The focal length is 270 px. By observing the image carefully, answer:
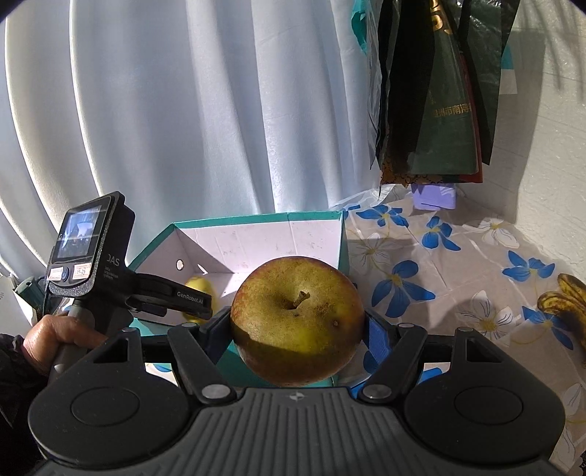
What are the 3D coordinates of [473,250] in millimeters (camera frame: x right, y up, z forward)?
(300, -6, 393)

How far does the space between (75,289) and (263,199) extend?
1.456 ft

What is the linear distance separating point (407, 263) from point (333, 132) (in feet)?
0.940

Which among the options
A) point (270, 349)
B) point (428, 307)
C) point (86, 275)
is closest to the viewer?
point (270, 349)

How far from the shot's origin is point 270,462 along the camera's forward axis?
3.6cm

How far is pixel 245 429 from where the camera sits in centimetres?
4.4

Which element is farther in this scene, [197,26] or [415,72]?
[197,26]

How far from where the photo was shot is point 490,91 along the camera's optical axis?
0.234 m

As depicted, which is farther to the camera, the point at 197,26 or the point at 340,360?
the point at 197,26

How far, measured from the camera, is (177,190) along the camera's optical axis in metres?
0.488

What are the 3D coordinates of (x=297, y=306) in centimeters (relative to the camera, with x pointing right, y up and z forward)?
(0.1, -2.5, 11.3)

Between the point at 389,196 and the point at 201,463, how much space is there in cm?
60.7

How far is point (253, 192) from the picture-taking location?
54.0 centimetres

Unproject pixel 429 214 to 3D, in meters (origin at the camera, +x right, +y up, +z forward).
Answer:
(0.272, 0.065, 0.508)

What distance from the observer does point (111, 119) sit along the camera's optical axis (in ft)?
1.174

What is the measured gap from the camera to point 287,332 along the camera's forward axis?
10.3cm

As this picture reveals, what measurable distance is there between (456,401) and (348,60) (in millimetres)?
543

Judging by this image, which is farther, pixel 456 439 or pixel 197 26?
pixel 197 26

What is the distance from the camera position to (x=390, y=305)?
33.7 centimetres

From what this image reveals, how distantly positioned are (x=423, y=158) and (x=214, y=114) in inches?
14.08

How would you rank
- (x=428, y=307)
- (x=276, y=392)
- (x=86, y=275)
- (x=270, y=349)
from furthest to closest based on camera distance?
1. (x=428, y=307)
2. (x=86, y=275)
3. (x=270, y=349)
4. (x=276, y=392)

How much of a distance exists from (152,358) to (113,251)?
125 mm

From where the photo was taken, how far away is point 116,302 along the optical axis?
0.577ft
